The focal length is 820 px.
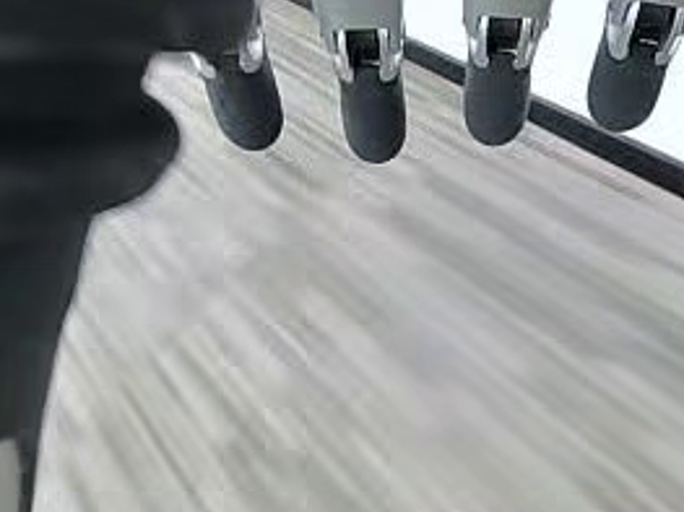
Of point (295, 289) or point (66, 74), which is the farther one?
point (295, 289)

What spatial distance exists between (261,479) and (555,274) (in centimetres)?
37.9

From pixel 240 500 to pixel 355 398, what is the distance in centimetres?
16.2

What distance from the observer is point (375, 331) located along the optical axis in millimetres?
914

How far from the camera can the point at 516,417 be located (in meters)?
0.77

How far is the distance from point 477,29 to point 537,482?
632 millimetres

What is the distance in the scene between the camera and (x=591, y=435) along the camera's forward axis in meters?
0.73

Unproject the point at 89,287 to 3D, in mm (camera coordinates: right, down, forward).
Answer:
(-372, 48, 1218)

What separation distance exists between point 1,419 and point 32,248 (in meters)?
0.01

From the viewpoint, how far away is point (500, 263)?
0.89m

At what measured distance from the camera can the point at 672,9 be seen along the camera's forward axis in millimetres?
148

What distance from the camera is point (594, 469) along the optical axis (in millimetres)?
707

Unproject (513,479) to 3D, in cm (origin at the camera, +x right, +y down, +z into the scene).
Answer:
(15.7, 20.5, 73.2)

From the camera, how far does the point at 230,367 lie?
0.98 meters

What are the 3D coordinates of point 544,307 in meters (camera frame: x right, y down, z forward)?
(0.207, 0.054, 0.830)

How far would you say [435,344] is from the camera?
864mm

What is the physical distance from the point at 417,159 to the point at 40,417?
1.02 m

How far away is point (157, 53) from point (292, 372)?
88.9 centimetres

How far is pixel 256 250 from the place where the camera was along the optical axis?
3.611 feet
